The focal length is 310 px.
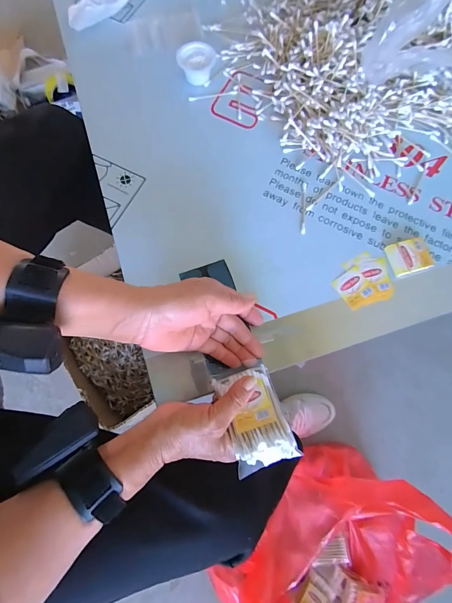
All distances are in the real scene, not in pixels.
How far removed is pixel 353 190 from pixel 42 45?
132.6 centimetres

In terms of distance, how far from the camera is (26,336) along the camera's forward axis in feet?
0.728

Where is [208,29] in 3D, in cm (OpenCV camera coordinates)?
(-2.7, -41.2, 47.7)

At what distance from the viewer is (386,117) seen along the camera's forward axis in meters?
0.431

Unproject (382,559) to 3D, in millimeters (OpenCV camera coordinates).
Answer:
(304, 499, 609)

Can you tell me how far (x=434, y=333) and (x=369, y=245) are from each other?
0.606 m

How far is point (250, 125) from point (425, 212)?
265mm

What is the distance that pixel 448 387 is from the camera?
0.834 m

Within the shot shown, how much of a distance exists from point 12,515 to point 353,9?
725 millimetres

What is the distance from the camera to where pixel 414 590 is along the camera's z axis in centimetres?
55.1

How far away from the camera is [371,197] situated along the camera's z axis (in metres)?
0.418

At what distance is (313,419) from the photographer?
0.728 metres

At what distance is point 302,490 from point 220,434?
391 mm

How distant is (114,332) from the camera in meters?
0.272

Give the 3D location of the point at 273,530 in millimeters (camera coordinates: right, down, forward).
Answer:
(90, 432, 591)

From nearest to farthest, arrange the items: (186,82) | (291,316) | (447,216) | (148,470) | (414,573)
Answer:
1. (148,470)
2. (291,316)
3. (447,216)
4. (186,82)
5. (414,573)

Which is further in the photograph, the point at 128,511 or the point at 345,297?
the point at 345,297

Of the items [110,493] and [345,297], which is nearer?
[110,493]

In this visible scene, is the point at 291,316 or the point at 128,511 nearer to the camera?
the point at 128,511

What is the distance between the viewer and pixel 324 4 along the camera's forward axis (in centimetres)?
47.4

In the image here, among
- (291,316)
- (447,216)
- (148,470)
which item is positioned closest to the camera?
(148,470)

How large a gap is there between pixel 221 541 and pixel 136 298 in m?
0.244

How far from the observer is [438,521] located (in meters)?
0.472
